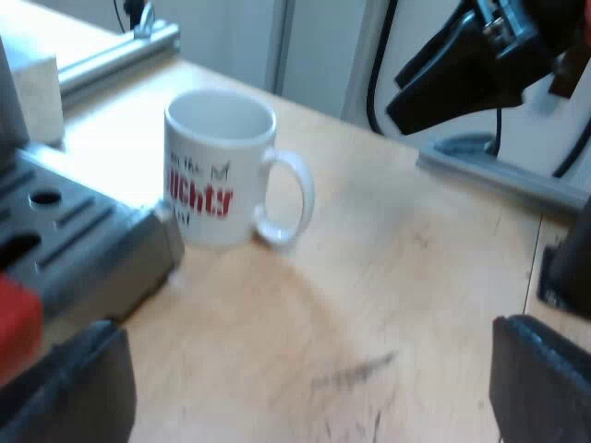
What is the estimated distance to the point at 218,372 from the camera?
352 millimetres

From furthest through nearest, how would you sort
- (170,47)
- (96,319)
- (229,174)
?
(170,47)
(229,174)
(96,319)

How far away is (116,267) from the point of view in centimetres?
33.6

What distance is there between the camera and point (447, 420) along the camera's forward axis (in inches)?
13.93

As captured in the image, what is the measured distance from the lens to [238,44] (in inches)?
55.92

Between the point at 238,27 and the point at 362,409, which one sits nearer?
the point at 362,409

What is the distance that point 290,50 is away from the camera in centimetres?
143.5

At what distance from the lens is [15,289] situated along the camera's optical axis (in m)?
0.12

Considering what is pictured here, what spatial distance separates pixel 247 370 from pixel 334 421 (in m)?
0.06

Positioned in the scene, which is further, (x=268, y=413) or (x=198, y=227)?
(x=198, y=227)

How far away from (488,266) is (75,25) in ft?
1.87

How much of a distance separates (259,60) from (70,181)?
1.13 meters

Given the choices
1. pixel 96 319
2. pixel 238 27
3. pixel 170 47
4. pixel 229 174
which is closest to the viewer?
pixel 96 319

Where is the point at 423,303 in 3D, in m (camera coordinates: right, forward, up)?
(0.093, 0.431, -0.052)

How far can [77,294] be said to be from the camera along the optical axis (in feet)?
1.02

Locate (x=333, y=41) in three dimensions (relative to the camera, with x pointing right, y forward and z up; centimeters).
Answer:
(7.6, 138.0, 47.7)

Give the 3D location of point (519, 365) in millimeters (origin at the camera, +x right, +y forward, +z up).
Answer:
(40, 105, -24)

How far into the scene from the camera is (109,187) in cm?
38.0

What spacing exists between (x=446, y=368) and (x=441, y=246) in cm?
13.5

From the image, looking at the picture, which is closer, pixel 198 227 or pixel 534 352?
pixel 534 352

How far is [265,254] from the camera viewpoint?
0.44 meters

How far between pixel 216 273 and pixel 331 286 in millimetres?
88

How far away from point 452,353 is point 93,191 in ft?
0.89
